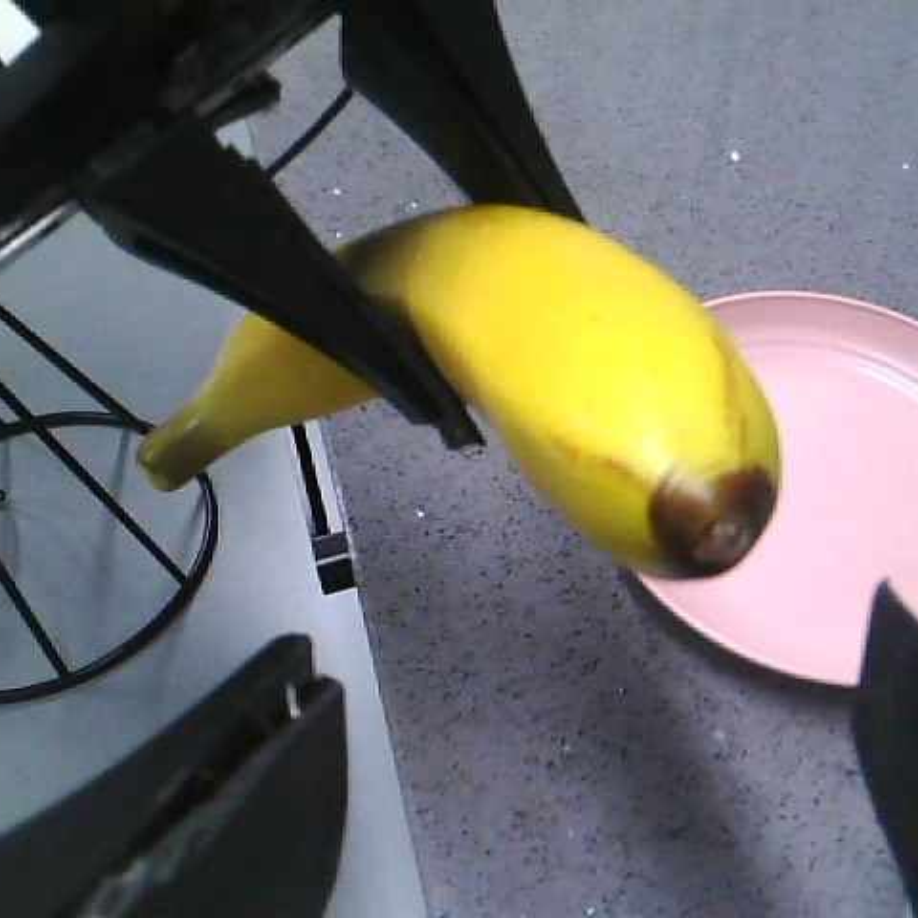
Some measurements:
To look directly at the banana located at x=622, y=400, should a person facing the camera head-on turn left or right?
left
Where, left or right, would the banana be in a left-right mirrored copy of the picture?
left
